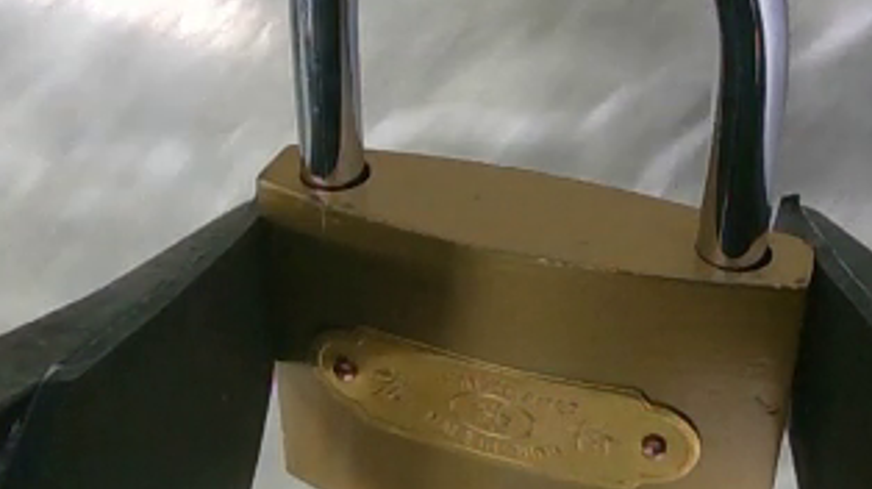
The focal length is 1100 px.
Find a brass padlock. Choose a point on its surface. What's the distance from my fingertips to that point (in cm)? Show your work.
Where the fingertips would meet: pixel (525, 230), depth ≈ 14.9 cm
Brass padlock: pixel (534, 365), depth ≈ 12.5 cm
Forward = object depth - fingertip depth = 12.5 - 14.9 = -2.4 cm
Right of the fingertips ≈ 0.2 cm
Down from the fingertips ≈ 1.3 cm
Total distance = √(forward² + right² + down²) = √((-2.4)² + 0.2² + 1.3²) = 2.7 cm
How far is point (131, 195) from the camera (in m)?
0.222
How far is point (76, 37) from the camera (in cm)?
21.2
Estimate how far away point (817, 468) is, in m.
0.116
